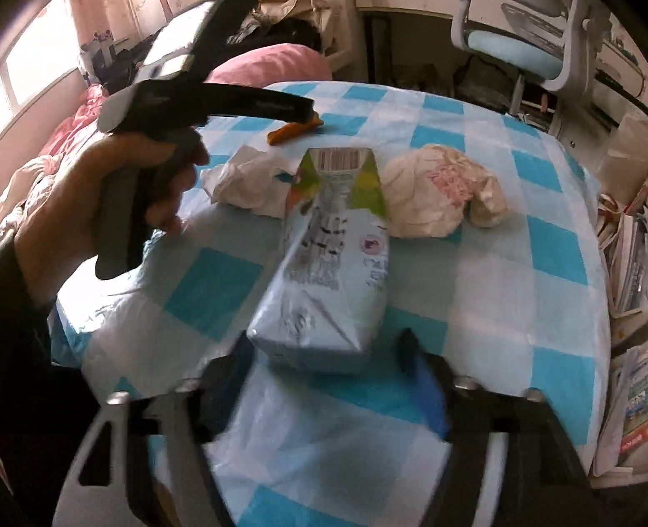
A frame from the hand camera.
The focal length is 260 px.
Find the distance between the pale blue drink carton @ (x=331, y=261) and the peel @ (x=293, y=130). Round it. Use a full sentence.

Taking depth into account, the pale blue drink carton @ (x=331, y=261) and the peel @ (x=293, y=130) are 8 in apart.

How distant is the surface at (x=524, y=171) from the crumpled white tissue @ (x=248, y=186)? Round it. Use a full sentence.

The segment joining the crumpled white tissue @ (x=248, y=186) and the surface at (x=524, y=171) has a length of 10 in.

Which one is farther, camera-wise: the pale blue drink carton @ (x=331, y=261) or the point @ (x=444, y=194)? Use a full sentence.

For the pale blue drink carton @ (x=331, y=261) versus the point @ (x=444, y=194), the deeper object is the point @ (x=444, y=194).

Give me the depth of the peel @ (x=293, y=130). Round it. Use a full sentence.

Judging by eye, the peel @ (x=293, y=130) is 9 in from the camera.

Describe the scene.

A carton lies on a table covered with a blue and white checked cloth, with crumpled paper and a small orange item behind it. Dark gripper jaws reach in from the bottom, and a hand holds a black handle on the left. A chair and some stacked papers or books are in the cluttered room around the table.

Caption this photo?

Gripper approaching a carton on a checked tablecloth

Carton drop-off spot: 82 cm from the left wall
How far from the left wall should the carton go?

The carton should go 82 cm from the left wall.

